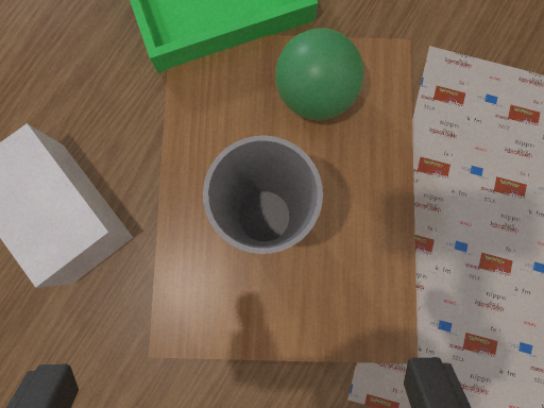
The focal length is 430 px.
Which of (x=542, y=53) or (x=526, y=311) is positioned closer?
(x=526, y=311)

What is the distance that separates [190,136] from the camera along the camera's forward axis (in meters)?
0.353

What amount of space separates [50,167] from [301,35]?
0.197 m

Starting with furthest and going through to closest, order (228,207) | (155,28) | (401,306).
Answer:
(155,28)
(401,306)
(228,207)

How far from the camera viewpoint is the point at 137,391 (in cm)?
32.5

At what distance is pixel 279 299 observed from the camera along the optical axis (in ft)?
1.098

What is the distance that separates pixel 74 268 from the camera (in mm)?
305

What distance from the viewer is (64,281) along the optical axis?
0.314 meters

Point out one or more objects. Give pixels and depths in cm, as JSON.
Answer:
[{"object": "ball", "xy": [319, 73], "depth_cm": 29.4}, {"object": "cup", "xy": [262, 194], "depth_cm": 34.2}, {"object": "block", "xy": [52, 211], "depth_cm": 29.0}]

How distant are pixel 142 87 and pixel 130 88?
0.011 metres

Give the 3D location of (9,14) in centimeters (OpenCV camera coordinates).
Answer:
(-22.5, -16.2, 36.8)

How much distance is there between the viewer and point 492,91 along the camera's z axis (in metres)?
0.363

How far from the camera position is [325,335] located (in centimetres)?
33.1

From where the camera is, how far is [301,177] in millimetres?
263

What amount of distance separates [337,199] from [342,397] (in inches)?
5.99

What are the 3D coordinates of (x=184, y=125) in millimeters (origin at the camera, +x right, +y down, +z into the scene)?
(-72, -64, 354)

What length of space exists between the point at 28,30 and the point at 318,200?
1.000 feet
